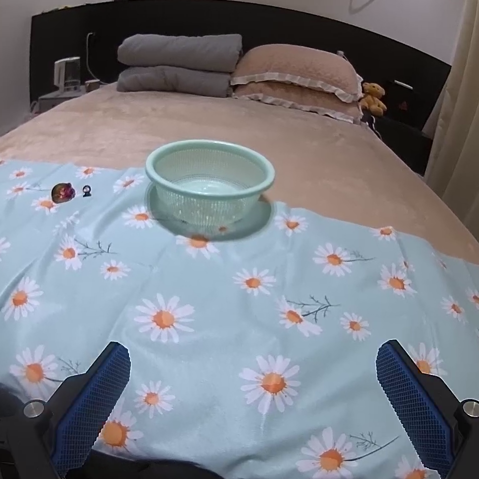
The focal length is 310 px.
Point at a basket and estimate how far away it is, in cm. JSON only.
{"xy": [209, 183], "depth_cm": 57.1}
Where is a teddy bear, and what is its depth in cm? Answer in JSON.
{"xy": [370, 98], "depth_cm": 159.0}
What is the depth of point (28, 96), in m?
1.72
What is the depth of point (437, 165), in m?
1.48
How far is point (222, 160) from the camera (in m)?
0.56
